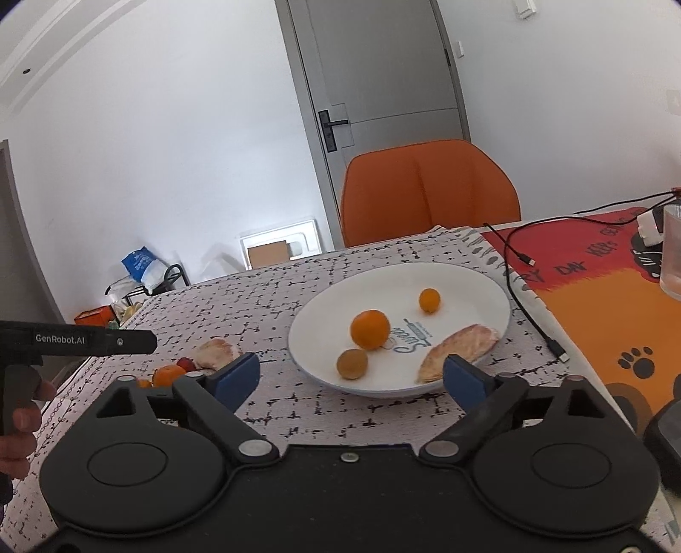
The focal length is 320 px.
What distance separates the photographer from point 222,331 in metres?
0.39

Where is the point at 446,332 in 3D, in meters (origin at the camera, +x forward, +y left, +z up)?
(0.291, -0.093, -0.050)

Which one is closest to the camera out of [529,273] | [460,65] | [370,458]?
[370,458]

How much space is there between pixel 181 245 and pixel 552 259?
6.569 feet

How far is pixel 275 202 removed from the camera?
174.7 centimetres

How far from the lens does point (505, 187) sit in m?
0.73

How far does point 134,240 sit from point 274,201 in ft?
3.49

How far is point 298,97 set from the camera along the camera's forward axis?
149.0 cm

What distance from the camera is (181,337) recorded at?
404mm

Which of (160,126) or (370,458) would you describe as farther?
(160,126)

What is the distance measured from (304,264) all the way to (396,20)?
162.8 centimetres

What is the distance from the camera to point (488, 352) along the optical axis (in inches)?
8.09

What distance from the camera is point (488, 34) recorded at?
0.94 m

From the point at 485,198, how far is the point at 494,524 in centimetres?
84.0

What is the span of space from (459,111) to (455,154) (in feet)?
3.28

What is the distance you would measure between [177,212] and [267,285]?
5.319 feet

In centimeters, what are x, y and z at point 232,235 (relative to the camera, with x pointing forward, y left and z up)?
(182.1, 70.1, 27.3)

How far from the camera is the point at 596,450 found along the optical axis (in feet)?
0.14

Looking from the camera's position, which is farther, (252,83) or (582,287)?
(252,83)

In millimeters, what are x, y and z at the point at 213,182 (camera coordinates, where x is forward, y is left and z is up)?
(1687, 794, 578)

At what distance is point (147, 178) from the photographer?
164.8 cm

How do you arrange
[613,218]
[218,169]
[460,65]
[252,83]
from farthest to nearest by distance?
[218,169] → [252,83] → [460,65] → [613,218]

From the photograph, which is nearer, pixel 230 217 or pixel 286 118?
pixel 286 118
